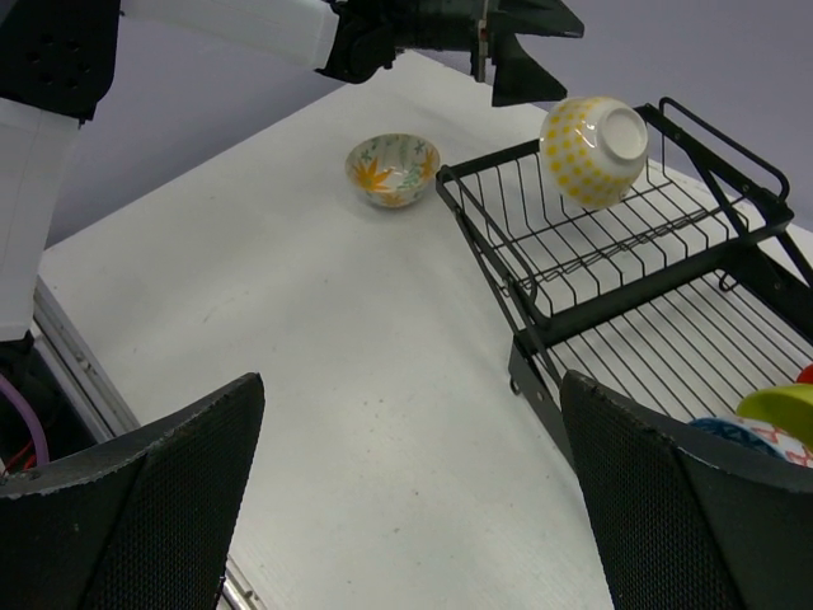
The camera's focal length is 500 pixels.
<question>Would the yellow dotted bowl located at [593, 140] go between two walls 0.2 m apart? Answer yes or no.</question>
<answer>yes</answer>
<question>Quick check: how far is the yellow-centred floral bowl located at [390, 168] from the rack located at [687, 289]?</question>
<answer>approximately 0.395 m</answer>
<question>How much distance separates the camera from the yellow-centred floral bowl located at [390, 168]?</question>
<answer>approximately 0.674 m</answer>
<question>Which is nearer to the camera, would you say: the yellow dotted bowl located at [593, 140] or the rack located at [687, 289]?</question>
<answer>the yellow dotted bowl</answer>
